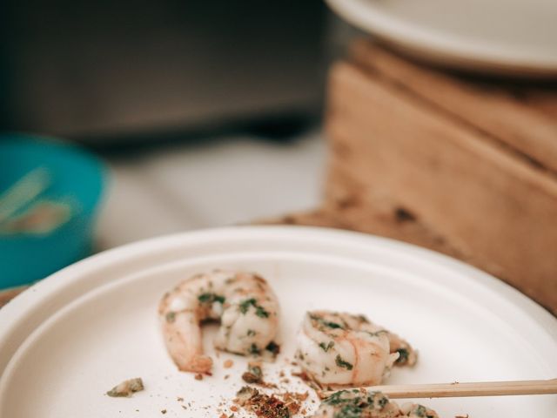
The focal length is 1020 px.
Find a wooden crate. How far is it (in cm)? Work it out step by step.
Position in the image: (449, 164)
Endpoints: (332, 77), (556, 239)
Size in pixels = √((556 − 332)² + (239 − 77)²) = 276 px
True size ≈ 15.0 cm
Depth = focal length × true size ÷ size in pixels = 1020 × 15.0 ÷ 276 = 55.4 cm
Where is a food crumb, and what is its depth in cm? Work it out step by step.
Position in the image: (126, 387)
Endpoints: (106, 394), (142, 382)
Size in pixels = √((142 − 106)² + (394 − 382)²) = 38 px
True size ≈ 1.3 cm
Depth = focal length × true size ÷ size in pixels = 1020 × 1.3 ÷ 38 = 34.9 cm
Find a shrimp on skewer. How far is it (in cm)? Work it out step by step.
Position in the image: (224, 306)
Endpoints: (163, 330), (278, 303)
Size in pixels = √((278 − 163)² + (330 − 303)²) = 118 px
True size ≈ 4.4 cm
Depth = focal length × true size ÷ size in pixels = 1020 × 4.4 ÷ 118 = 38.0 cm
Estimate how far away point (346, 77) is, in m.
0.63
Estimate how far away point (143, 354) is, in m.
0.38
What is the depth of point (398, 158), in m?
0.60
